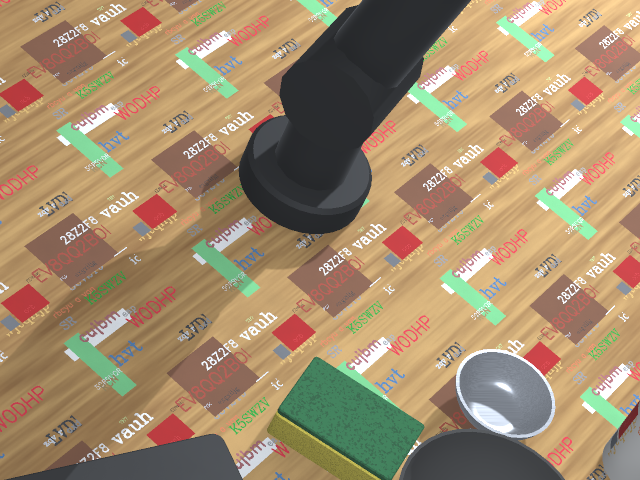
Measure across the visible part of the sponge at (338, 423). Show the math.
Real span: about 10.5 cm
Edge pixels: (289, 392), (400, 463)
Span in the image = sqrt((400 - 289)^2 + (463 - 392)^2) = 132 px
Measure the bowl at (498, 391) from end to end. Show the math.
Real span: about 8.6 cm
Edge pixels: (456, 379), (554, 408)
Span in the image = sqrt((554 - 456)^2 + (408 - 379)^2) = 102 px
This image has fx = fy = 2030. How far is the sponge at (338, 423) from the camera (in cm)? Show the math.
Depth = focal length * real span / span in the image = 2030 * 10.5 / 132 = 161.5 cm
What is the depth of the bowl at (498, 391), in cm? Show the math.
Depth = focal length * real span / span in the image = 2030 * 8.6 / 102 = 171.2 cm
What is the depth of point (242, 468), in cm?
159.9
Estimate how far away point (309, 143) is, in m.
1.728
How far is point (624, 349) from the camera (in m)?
1.813
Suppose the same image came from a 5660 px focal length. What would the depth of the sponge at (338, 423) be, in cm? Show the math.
Depth = focal length * real span / span in the image = 5660 * 10.5 / 132 = 450.2 cm
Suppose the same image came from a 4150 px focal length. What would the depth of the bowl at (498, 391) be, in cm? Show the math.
Depth = focal length * real span / span in the image = 4150 * 8.6 / 102 = 349.9 cm
